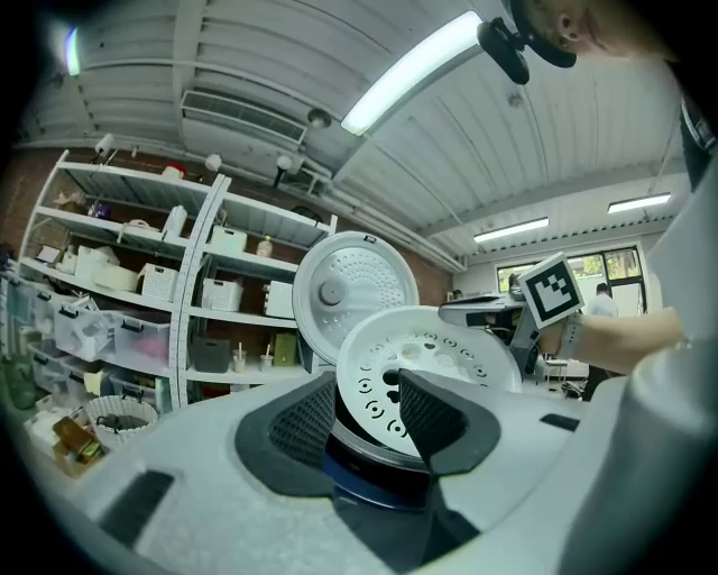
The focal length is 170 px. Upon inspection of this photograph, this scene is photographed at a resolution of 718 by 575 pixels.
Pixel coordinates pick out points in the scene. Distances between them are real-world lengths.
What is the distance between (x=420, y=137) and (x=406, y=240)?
5.651 ft

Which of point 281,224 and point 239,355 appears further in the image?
point 281,224

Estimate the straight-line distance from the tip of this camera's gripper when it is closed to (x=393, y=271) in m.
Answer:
0.283

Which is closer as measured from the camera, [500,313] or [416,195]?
[500,313]

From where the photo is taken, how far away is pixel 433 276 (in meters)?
3.683

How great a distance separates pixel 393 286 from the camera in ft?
1.199

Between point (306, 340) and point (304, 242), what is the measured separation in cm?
168.9

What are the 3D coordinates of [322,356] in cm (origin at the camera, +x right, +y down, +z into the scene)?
(-6.7, 10.9, 25.3)

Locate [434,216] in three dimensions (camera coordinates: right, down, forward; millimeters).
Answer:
(1198, -1226, 2673)

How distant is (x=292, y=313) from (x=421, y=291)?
2687 millimetres

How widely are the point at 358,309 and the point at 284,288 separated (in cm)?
105.4

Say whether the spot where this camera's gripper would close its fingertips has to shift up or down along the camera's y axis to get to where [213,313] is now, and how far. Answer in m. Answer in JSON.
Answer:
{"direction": "down", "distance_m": 0.116}

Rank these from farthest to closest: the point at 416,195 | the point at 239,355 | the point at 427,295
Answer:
the point at 427,295 > the point at 416,195 > the point at 239,355

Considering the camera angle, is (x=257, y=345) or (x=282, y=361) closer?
(x=282, y=361)

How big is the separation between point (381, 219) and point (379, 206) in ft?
1.536

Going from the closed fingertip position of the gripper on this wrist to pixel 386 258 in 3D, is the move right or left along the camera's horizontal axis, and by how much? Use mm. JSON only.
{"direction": "right", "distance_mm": 40}

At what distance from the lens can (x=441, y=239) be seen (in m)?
3.454

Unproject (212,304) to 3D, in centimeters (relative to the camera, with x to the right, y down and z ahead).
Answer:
(-106.2, 12.2, 94.9)

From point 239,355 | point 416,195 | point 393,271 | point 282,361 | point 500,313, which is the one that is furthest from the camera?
point 416,195

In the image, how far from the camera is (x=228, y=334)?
1.333m

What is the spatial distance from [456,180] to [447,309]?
2359 millimetres

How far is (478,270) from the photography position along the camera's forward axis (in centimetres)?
387.4

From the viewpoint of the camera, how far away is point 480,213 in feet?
7.252

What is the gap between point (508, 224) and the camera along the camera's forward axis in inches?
95.64

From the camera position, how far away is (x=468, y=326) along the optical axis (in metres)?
0.214

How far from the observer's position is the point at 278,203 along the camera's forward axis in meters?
1.780

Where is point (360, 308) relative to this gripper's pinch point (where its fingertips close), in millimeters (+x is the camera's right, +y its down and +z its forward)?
(-16, -14, 209)
